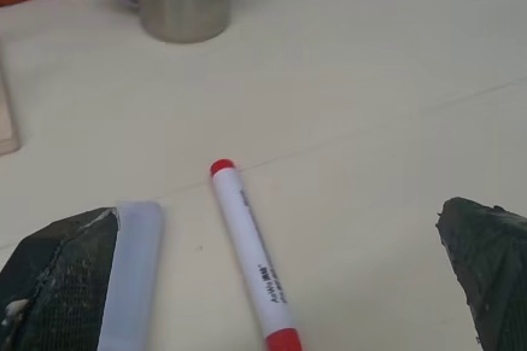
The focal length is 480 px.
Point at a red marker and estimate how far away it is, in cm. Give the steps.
Location: (268, 297)
Edges: (249, 294), (280, 284)
Size in the image = √((280 − 249)² + (294 − 284)²) = 33 px
Real size ≈ 1.5 cm
Depth = focal length × real size ÷ size in the image = 480 × 1.5 ÷ 33 = 21.8 cm
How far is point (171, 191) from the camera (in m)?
0.260
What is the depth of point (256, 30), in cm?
36.5
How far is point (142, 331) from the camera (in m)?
0.197
